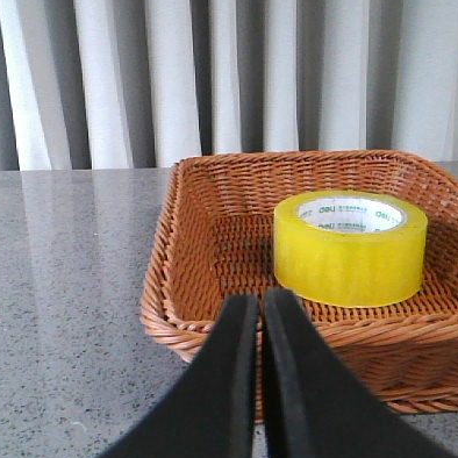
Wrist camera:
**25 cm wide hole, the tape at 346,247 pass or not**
yes

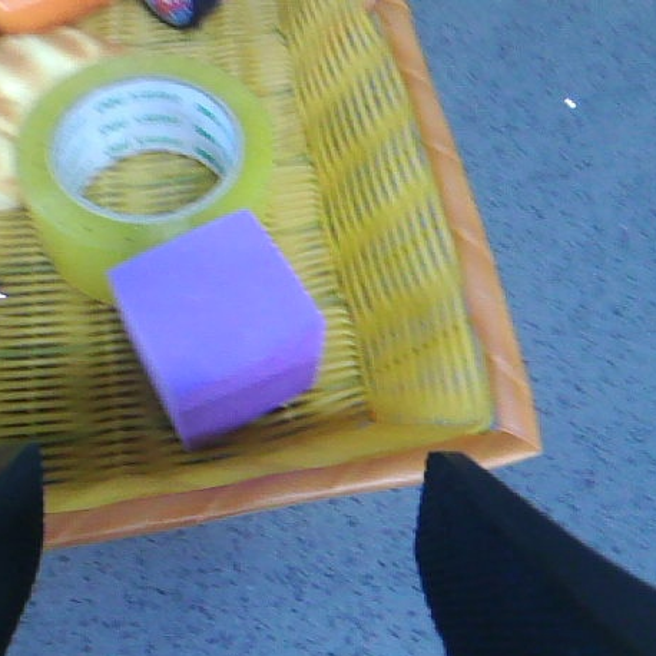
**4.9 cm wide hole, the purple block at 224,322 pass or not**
no

